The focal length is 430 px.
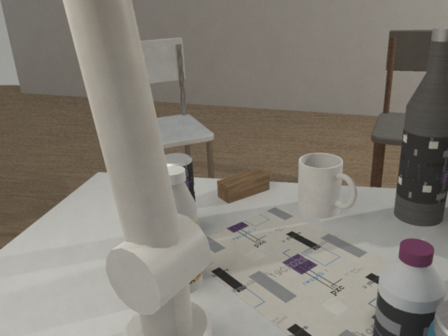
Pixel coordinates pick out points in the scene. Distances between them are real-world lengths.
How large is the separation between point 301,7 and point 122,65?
11.766ft

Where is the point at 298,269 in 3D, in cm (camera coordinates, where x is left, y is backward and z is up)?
(-10.4, -60.3, -14.2)

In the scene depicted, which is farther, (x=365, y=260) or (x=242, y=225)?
(x=242, y=225)

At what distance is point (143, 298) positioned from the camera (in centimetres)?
40.4

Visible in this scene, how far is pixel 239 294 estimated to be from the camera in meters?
0.560

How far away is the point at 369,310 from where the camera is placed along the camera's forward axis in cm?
52.2

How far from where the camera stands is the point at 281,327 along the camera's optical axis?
1.648ft

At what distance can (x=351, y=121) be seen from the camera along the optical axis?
11.792ft

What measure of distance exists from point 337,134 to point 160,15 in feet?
6.899

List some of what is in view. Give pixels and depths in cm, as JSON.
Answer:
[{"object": "block", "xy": [243, 185], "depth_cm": 80.5}, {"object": "bottle", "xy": [425, 143], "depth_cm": 64.5}]

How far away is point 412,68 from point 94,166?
79.12 inches

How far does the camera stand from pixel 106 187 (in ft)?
2.926

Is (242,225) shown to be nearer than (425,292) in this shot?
No

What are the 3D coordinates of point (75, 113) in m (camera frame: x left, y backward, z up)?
(1.468, -4.272, 0.542)

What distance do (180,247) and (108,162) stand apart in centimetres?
10.6

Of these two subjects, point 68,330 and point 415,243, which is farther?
point 68,330

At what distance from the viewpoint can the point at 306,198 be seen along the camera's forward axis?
2.394 feet

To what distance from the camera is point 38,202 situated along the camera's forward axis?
243.3cm
